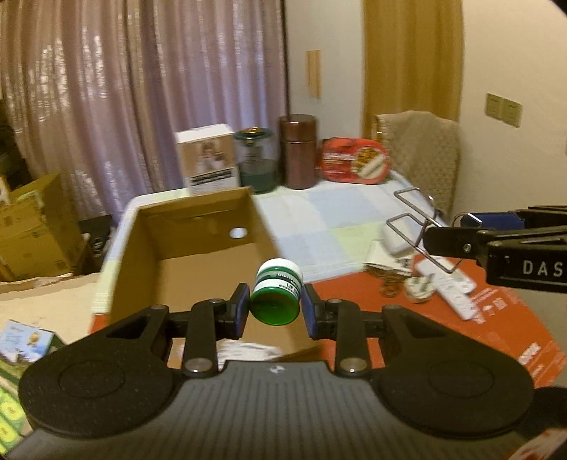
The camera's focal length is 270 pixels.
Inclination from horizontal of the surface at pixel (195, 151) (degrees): 89
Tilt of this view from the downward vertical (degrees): 54
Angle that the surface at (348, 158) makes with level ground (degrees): 74
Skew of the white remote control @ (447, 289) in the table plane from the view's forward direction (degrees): 21
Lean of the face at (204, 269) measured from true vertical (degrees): 89
